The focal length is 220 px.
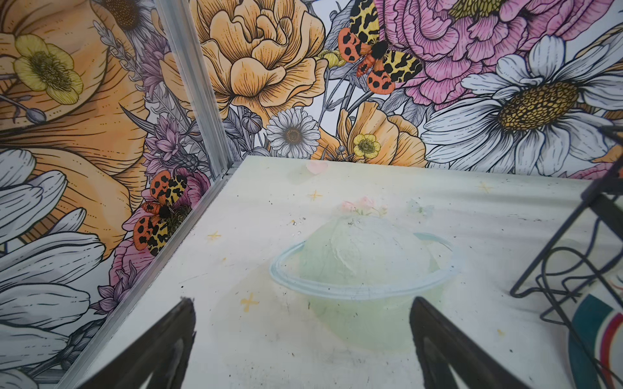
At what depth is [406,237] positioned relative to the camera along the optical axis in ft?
1.142

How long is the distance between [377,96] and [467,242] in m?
0.282

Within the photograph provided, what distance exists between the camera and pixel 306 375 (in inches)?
8.94

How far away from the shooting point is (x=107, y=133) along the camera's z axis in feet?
1.019

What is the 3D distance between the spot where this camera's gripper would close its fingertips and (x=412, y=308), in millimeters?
48

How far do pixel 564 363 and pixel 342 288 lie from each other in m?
0.227

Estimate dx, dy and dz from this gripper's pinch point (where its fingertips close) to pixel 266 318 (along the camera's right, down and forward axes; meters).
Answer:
(-0.045, 0.101, 0.178)

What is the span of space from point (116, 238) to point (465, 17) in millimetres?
620

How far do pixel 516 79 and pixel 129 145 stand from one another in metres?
0.639

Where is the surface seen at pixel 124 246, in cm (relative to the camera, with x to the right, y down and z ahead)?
(-28.3, 8.8, 34.6)

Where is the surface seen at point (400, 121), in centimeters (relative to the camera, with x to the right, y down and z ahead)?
(19.6, -12.6, 44.3)

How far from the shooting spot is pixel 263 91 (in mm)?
466

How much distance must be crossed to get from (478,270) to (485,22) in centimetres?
34.6

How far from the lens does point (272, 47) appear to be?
414 mm

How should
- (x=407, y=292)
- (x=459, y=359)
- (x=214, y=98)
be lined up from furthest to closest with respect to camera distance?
(x=214, y=98) > (x=407, y=292) > (x=459, y=359)

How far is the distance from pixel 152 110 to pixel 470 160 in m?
0.621

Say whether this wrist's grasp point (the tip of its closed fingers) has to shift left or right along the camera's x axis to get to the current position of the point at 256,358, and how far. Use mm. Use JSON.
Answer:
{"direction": "left", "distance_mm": 51}

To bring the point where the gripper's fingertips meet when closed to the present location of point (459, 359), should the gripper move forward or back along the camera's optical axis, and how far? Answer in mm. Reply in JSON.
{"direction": "back", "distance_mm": 26}

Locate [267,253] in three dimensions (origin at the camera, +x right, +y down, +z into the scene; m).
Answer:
(-0.057, 0.097, 0.343)

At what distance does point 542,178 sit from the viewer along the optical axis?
43.1cm

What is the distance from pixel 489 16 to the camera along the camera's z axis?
0.329 metres

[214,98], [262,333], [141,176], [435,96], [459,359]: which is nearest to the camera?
[459,359]

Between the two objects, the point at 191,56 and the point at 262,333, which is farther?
the point at 191,56

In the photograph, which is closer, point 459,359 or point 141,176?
point 459,359

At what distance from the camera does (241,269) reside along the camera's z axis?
1.066 feet

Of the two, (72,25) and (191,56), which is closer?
(72,25)

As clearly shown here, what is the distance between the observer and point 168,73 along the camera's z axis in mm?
404
